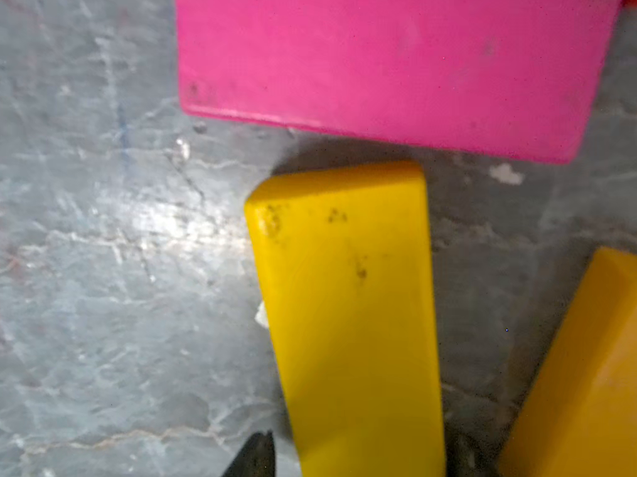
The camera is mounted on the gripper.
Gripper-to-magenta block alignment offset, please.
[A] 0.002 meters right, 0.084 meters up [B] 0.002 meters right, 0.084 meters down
A
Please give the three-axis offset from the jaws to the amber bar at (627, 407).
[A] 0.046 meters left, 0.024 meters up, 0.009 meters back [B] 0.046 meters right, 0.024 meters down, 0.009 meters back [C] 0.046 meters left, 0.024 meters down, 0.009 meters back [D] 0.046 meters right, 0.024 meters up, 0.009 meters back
D
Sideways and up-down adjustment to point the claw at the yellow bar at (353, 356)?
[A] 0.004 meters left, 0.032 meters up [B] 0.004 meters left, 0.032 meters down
A
